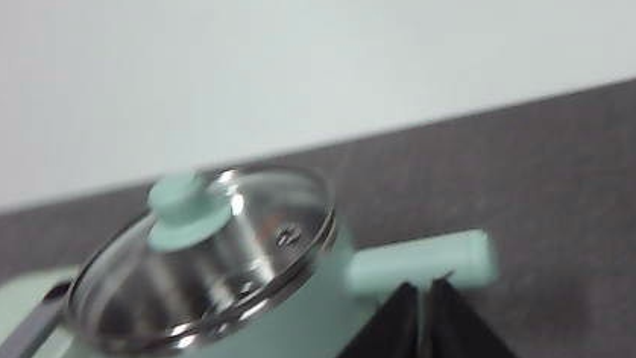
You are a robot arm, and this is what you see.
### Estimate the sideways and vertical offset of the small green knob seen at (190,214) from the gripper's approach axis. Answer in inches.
Move the gripper 5.0 in left and 4.0 in down.

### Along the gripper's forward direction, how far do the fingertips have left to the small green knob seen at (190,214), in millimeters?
Something like 234 mm.

